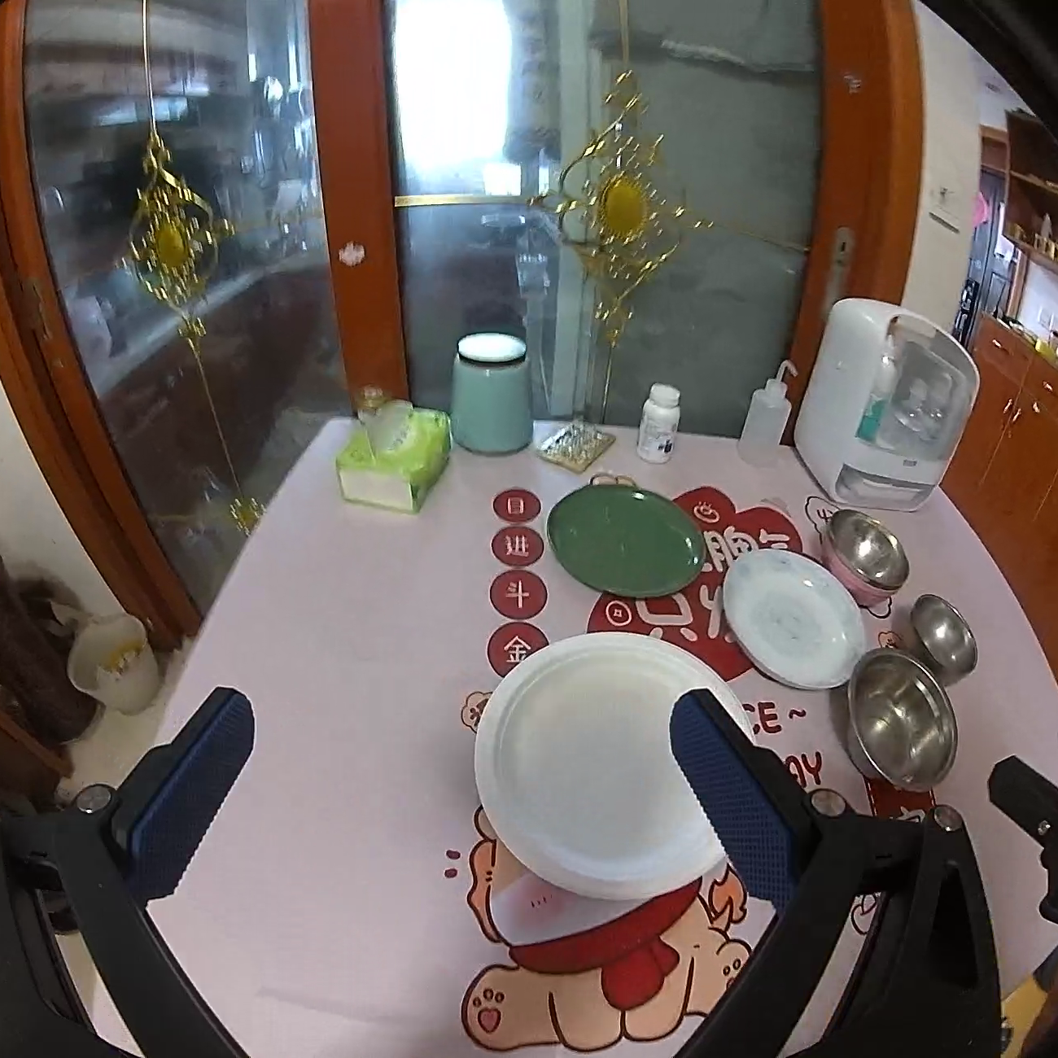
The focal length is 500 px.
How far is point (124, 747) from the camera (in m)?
1.103
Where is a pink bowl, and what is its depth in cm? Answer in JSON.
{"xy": [867, 558], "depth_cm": 44.5}
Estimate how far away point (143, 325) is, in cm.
69.6
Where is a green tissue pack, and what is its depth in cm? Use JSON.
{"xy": [391, 464], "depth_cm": 55.2}
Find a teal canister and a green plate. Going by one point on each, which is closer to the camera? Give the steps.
Teal canister: pixel (490, 395), depth ≈ 59.9 cm
Green plate: pixel (625, 540), depth ≈ 52.5 cm
Comparison: 52.5 < 59.9
Closer to the camera: green plate
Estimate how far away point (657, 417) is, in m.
0.596
